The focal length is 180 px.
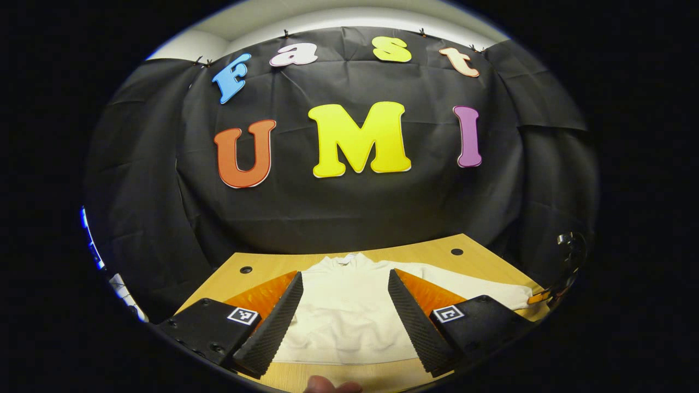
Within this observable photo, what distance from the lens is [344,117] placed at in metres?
0.539

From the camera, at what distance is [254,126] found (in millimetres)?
575

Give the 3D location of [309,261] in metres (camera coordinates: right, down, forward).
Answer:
(-0.146, 0.262, 0.602)

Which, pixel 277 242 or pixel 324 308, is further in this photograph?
pixel 277 242

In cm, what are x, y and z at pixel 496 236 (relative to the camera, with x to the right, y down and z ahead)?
(78.7, 21.9, 66.1)

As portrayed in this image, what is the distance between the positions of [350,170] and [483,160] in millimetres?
578

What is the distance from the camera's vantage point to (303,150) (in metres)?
0.577

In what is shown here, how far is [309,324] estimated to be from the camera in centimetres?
27.8

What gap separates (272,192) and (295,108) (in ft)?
1.221

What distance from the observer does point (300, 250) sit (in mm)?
667

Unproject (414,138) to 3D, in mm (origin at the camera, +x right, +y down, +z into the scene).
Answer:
(232, -242, 549)

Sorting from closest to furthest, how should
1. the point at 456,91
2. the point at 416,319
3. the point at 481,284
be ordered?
the point at 416,319
the point at 481,284
the point at 456,91

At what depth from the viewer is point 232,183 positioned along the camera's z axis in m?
0.619

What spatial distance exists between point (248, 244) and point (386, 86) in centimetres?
93.7

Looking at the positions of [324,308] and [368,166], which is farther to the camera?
[368,166]

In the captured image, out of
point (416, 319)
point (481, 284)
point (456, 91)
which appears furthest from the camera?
point (456, 91)

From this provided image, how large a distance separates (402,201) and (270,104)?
680 millimetres

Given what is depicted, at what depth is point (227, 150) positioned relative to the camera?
591 millimetres

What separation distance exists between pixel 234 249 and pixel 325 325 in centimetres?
64.7

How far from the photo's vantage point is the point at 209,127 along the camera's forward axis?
1.842ft

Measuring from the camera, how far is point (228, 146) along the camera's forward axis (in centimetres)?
58.8

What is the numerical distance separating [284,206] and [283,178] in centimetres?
11.8

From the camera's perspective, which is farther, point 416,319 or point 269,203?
point 269,203
